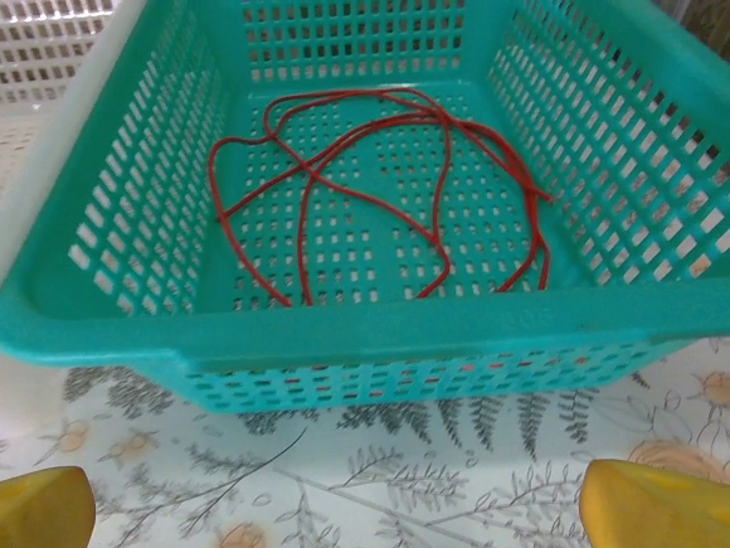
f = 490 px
Operator: how far should the hand go to the side and up or down to be in front of the teal basket at <611, 101>
Measure in m.
Robot: 0.139 meters to the right, 0.060 meters up
Operator: What lateral and vertical jog brings the TCP onto the line toward the white basket at <1, 57>, in m?
Robot: 0.244 meters to the left, 0.084 meters up
Operator: How far in the gripper's pointing direction does the white basket at <1, 57> lie beyond the fingertips, in m?
Robot: 0.337 meters
Operator: Estimate how much forward motion is left before the fingertips draw level with the teal basket at <611, 101>. Measure in m.
Robot: 0.190 meters
